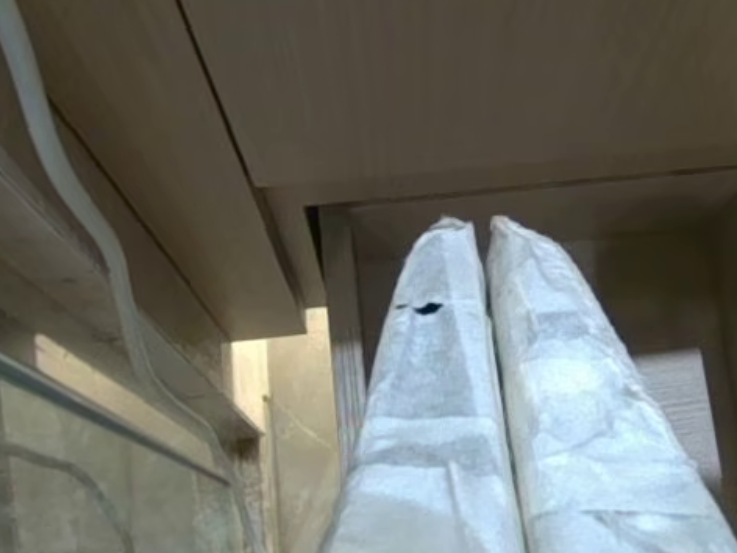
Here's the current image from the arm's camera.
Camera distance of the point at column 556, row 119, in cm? 27.1cm
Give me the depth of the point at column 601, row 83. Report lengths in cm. 25.3cm
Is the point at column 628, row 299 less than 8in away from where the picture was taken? no
